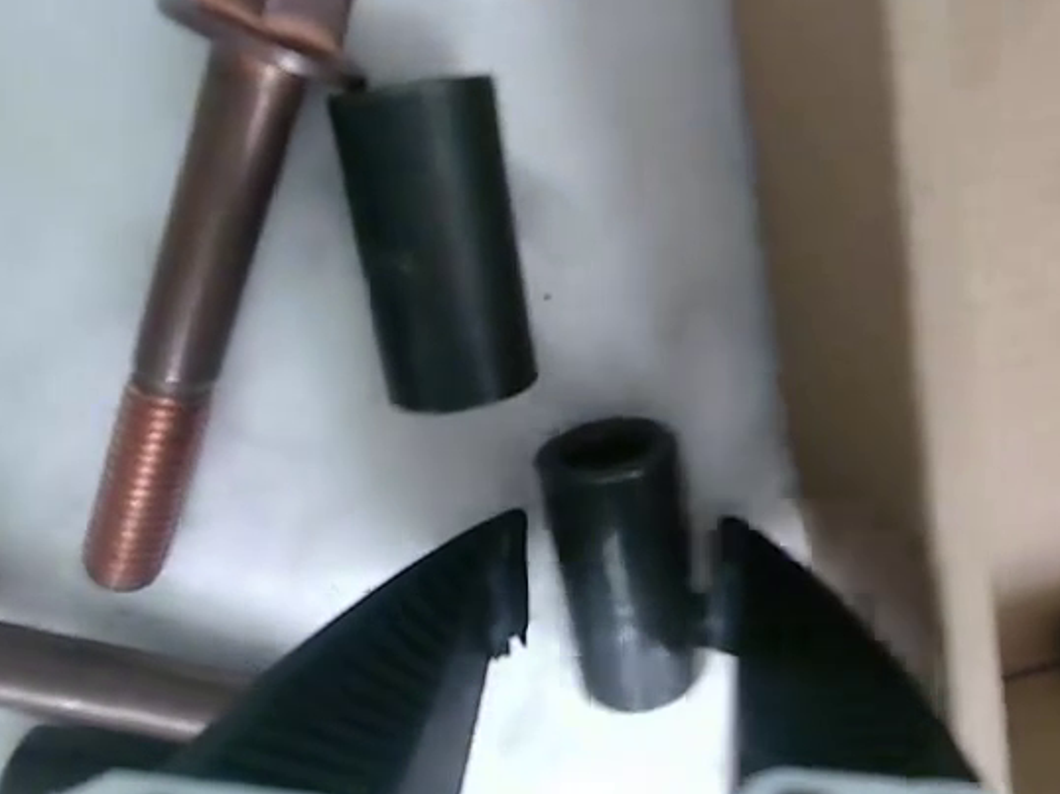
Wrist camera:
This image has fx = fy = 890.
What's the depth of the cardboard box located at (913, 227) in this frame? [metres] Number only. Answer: 0.079
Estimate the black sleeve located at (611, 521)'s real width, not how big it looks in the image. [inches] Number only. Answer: 0.7
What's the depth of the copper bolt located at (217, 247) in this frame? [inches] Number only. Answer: 3.7
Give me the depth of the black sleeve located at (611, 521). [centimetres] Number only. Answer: 11.2
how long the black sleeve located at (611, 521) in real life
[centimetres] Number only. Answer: 4.0
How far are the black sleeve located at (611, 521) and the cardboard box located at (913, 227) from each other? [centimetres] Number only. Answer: 5.1
